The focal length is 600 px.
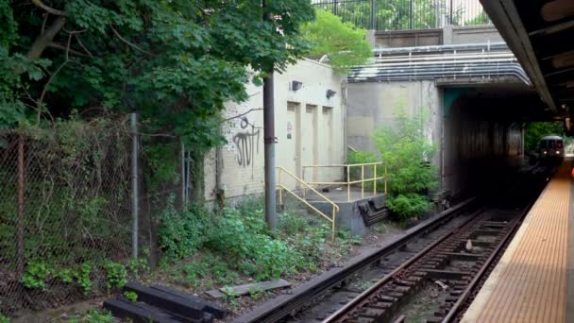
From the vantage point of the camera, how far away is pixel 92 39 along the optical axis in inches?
360

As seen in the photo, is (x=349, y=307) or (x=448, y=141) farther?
(x=448, y=141)

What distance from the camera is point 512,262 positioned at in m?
8.11

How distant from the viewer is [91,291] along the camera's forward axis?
811cm

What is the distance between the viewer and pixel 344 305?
1018 cm

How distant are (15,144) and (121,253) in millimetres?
2428

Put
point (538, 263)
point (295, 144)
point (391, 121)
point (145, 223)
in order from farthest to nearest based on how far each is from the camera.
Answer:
point (391, 121), point (295, 144), point (145, 223), point (538, 263)

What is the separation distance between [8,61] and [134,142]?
2.22 metres

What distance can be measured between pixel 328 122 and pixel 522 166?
47961 millimetres

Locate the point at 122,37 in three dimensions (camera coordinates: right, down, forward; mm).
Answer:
(-2498, -1882, 9102)

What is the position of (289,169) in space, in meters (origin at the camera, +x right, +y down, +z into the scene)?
(0.07, 0.24, 17.88)

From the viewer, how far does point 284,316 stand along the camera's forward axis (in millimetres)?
9273

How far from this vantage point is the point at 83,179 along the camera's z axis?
812 centimetres

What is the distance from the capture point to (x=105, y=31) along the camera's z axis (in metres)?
8.71

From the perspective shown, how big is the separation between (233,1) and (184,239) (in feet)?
13.9

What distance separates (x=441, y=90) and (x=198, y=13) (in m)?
14.5

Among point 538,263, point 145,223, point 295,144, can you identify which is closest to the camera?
point 538,263

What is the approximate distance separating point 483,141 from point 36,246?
110ft

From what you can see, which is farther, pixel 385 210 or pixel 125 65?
pixel 385 210

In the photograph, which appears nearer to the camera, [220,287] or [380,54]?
[220,287]

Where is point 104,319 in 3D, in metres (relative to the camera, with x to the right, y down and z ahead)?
(-2.29, 1.99, 7.54)

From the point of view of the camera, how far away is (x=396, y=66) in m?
23.0

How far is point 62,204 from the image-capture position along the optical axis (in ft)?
25.6
